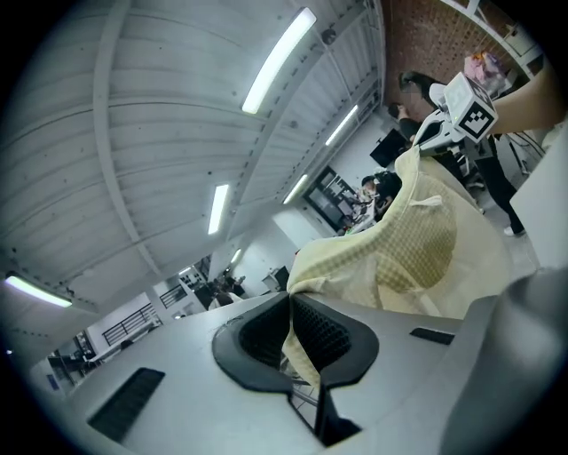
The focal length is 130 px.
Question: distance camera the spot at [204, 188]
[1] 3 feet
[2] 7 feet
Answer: [2]

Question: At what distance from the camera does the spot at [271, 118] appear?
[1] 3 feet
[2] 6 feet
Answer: [2]

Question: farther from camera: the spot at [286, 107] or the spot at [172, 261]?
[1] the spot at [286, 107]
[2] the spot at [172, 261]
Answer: [2]

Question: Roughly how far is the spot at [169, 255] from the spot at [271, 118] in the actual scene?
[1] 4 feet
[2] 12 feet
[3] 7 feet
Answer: [2]

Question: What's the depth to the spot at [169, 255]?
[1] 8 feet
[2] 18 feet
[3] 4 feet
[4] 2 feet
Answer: [1]

